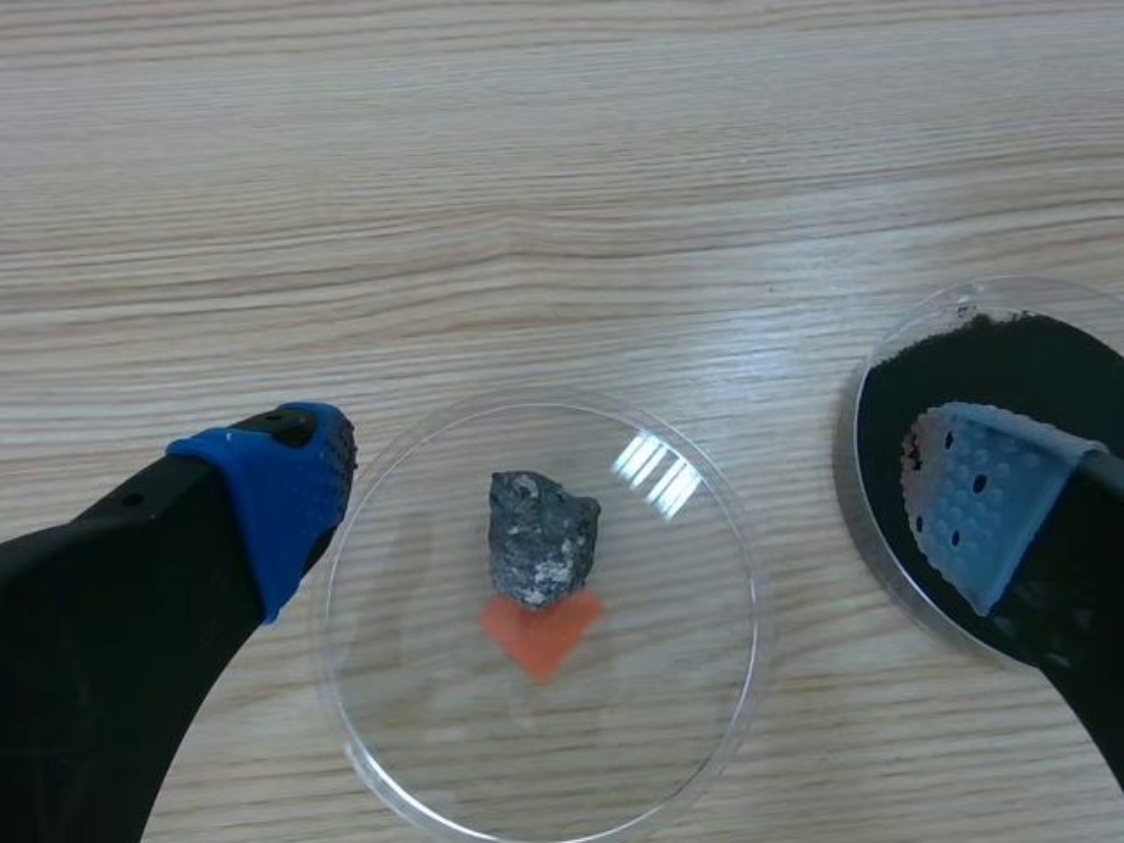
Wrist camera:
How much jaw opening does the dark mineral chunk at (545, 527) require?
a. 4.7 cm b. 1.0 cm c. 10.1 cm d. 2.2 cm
d
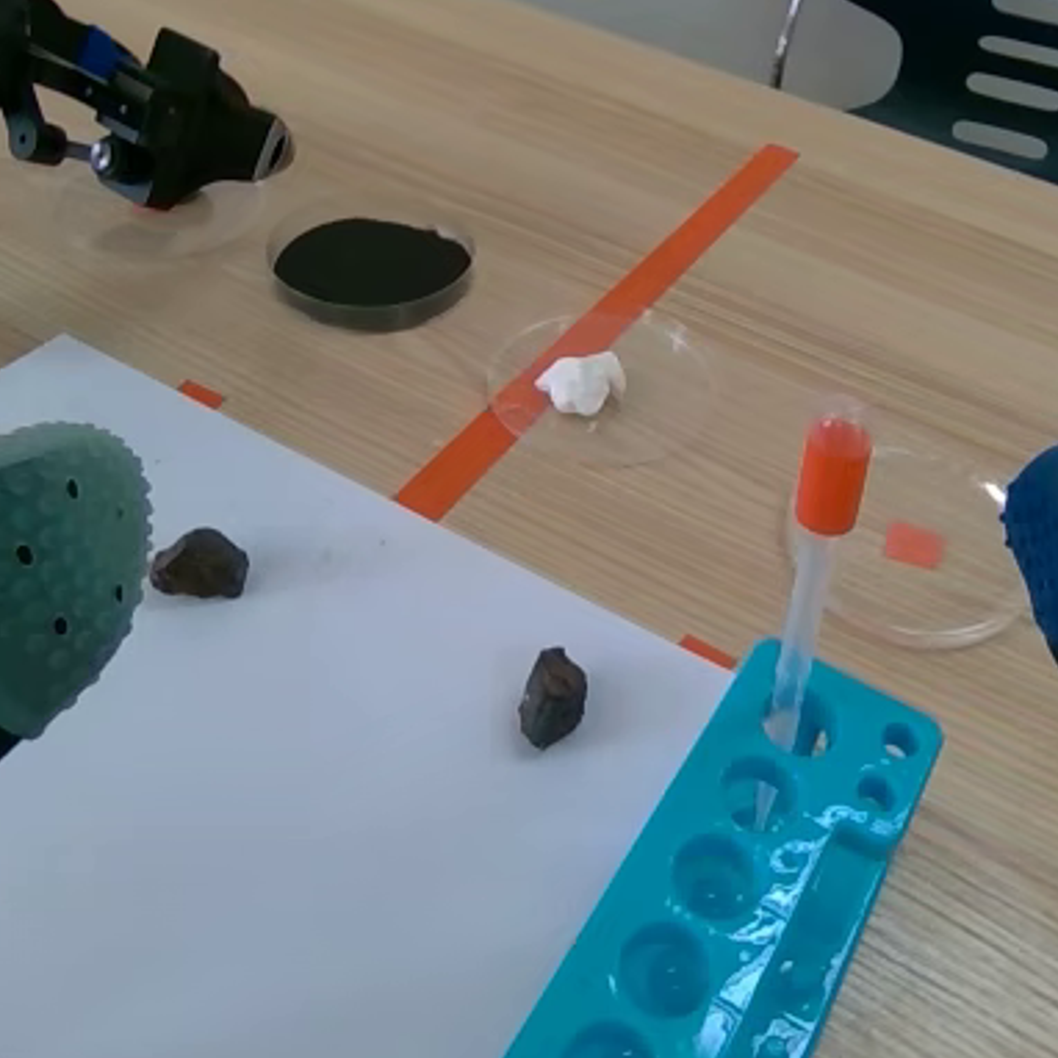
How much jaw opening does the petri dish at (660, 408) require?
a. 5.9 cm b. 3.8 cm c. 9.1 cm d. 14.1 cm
c
